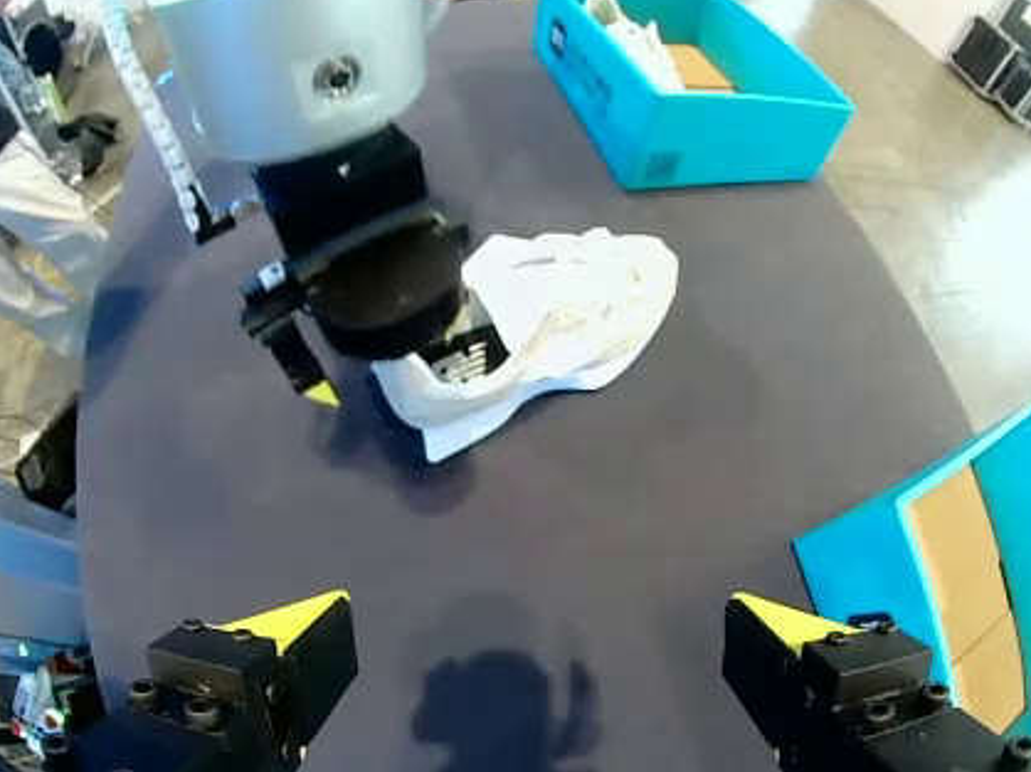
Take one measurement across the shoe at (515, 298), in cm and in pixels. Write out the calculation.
Real size ≈ 12.3 cm
Edge pixels: (489, 239), (556, 387)
Size in the image = √((556 - 489)² + (387 - 239)²) = 162 px
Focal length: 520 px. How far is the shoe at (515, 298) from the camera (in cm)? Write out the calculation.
Depth = focal length × real size / size in the image = 520 × 12.3 / 162 = 39.5 cm
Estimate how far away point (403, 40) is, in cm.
14.0
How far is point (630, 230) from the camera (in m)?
0.524
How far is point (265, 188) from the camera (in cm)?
17.0
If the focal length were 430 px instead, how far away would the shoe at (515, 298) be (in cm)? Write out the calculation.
Depth = focal length × real size / size in the image = 430 × 12.3 / 162 = 32.6 cm
